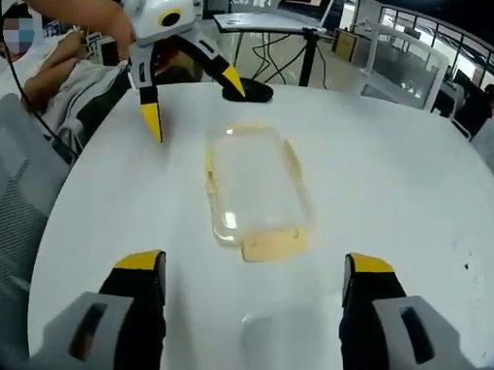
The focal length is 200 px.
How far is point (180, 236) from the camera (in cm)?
18.4
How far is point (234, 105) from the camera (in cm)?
38.1
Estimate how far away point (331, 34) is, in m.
3.882
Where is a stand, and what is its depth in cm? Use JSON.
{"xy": [308, 58], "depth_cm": 64.5}
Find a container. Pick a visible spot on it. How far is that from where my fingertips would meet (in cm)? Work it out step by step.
Where the fingertips would meet: at (267, 238), depth ≈ 12.8 cm
Container: at (255, 179), depth ≈ 24.8 cm
Ahead = object depth - fingertip depth = 24.8 - 12.8 = 12.0 cm
Right of the fingertips ≈ -0.5 cm
Down from the fingertips ≈ -2.6 cm
Straight-line distance = √(ahead² + right² + down²) = √(12.0² + (-0.5)² + (-2.6)²) = 12.3 cm
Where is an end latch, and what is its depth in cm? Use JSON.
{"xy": [274, 244], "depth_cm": 17.8}
